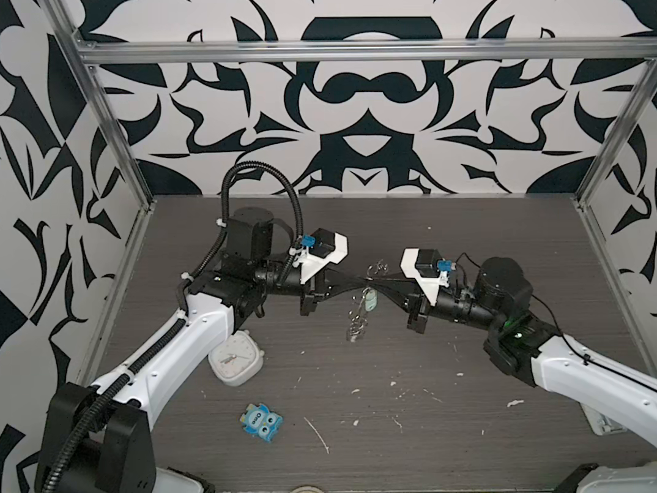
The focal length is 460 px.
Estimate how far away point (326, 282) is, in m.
0.68
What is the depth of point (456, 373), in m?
0.93
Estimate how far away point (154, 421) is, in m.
0.47
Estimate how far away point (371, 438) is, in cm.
85.3
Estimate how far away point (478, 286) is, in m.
0.62
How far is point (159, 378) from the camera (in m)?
0.47
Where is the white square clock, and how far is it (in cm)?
(239, 362), 90.5 cm
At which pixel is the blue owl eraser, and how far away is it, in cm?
(259, 420), 85.0 cm
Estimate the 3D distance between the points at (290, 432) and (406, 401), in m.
0.23
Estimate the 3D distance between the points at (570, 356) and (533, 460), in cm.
36.2
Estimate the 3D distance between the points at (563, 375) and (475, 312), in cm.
14.0
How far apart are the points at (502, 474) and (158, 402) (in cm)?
62.0
